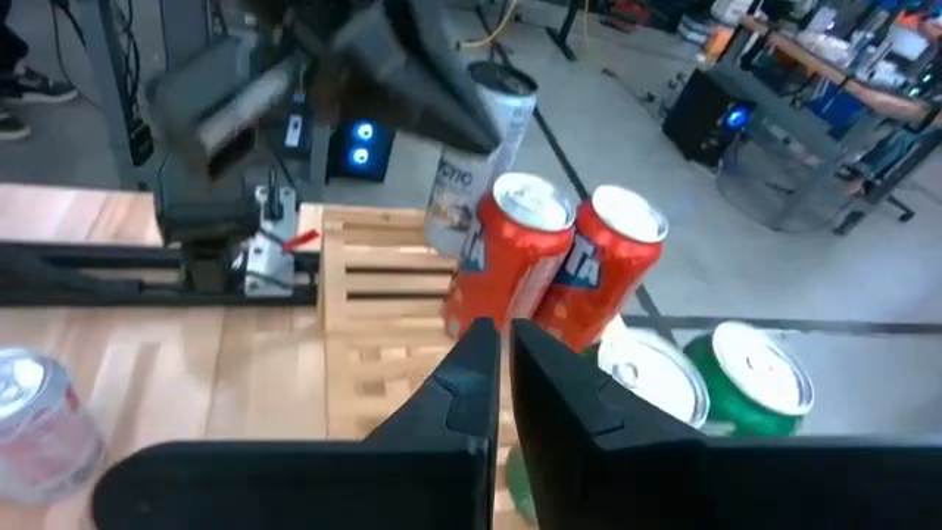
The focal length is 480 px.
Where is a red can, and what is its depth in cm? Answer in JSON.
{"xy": [518, 242], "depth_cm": 27.6}
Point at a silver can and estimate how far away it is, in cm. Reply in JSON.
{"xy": [50, 435], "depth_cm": 31.3}
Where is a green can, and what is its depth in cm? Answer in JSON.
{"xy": [642, 361], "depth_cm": 22.0}
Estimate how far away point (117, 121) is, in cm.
135.4
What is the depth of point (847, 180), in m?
2.959
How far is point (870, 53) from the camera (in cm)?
257.7
